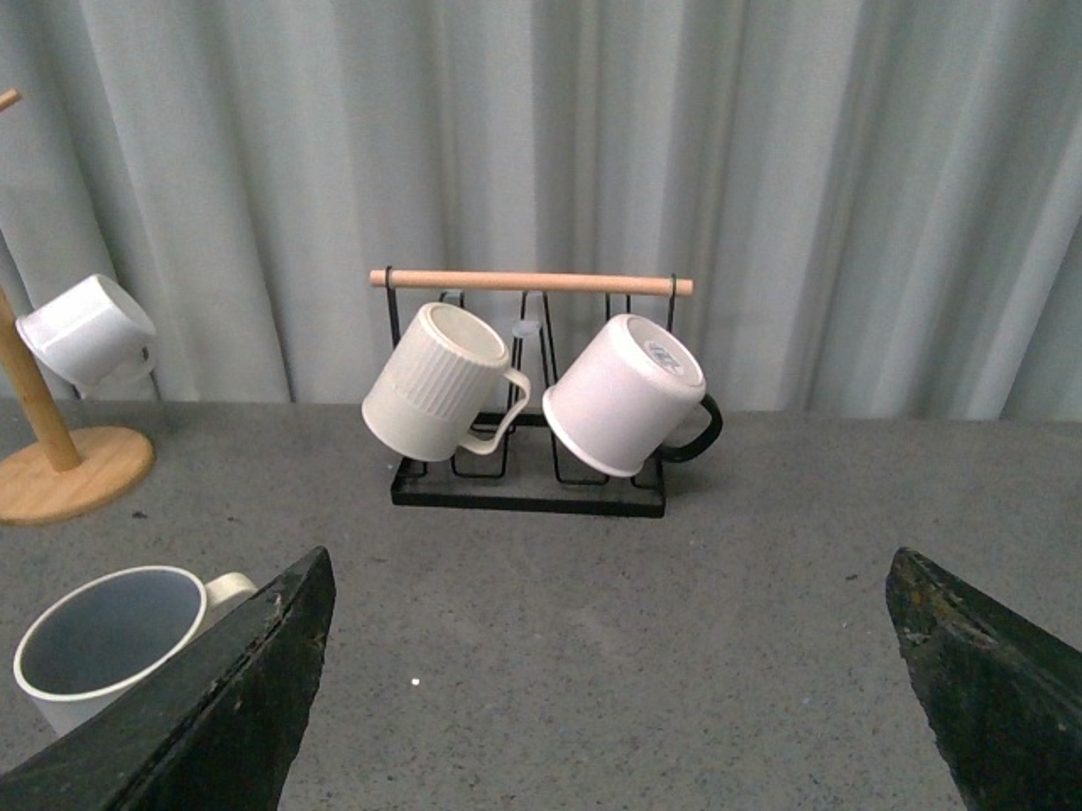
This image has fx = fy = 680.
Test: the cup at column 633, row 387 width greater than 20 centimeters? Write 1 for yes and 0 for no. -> 0
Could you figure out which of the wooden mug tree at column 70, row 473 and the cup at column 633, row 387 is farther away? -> The wooden mug tree
